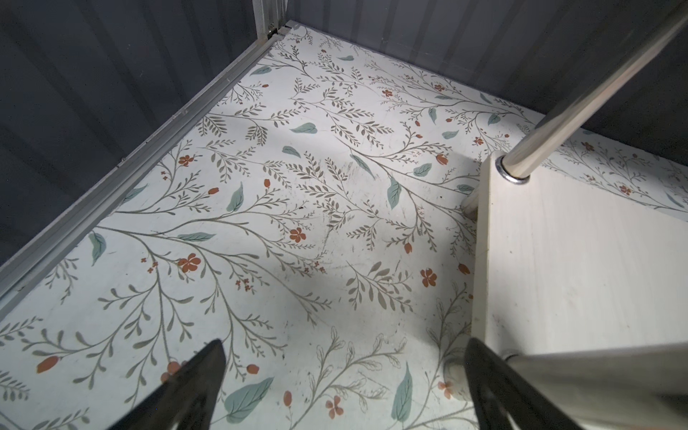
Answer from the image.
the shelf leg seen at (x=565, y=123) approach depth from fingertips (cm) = 11.3
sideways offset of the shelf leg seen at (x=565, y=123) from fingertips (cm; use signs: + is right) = 15.5
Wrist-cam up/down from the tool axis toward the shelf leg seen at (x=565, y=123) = up
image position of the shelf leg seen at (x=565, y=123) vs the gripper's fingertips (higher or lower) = higher
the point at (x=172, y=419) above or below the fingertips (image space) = below
